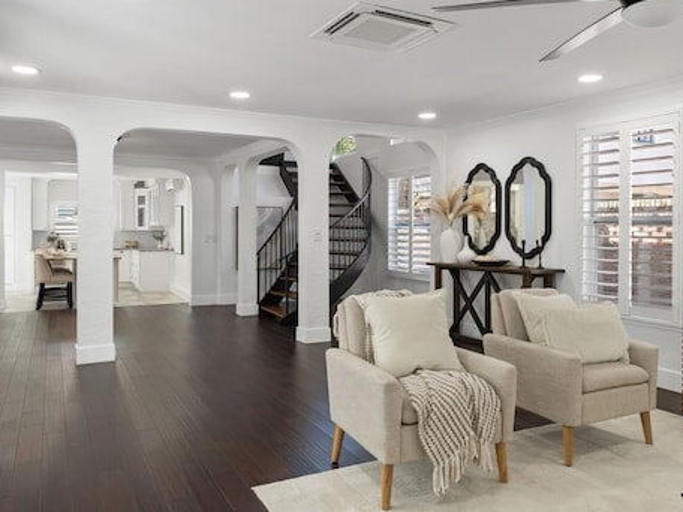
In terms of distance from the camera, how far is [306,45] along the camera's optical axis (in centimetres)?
389

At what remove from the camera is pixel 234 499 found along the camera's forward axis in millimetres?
2925

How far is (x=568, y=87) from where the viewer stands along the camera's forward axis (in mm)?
5067

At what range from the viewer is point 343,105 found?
581 centimetres

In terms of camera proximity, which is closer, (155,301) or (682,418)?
(682,418)

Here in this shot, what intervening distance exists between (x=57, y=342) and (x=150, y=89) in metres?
3.38

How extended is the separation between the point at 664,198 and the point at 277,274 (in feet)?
20.5

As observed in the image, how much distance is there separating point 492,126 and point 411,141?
3.63 feet

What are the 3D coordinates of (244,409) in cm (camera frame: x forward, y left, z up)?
(435, 69, -109)

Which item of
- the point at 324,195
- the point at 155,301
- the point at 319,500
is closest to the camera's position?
the point at 319,500

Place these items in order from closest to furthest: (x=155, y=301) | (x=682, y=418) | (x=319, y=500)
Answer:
(x=319, y=500) → (x=682, y=418) → (x=155, y=301)

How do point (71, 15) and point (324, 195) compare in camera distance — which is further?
point (324, 195)

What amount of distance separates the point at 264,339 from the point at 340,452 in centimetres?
372

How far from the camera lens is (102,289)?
18.3 feet

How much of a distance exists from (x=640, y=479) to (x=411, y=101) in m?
3.68

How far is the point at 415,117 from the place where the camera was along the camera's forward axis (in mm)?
6411

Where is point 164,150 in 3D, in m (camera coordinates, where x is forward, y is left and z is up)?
(9.32, 2.76, 1.65)

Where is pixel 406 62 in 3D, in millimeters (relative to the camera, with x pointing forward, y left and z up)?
(4267, -468, 1393)

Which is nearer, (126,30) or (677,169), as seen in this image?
(126,30)

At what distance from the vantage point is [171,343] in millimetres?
6779

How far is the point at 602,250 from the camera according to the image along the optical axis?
537 centimetres

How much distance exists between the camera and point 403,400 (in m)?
2.81

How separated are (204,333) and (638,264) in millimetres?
4926
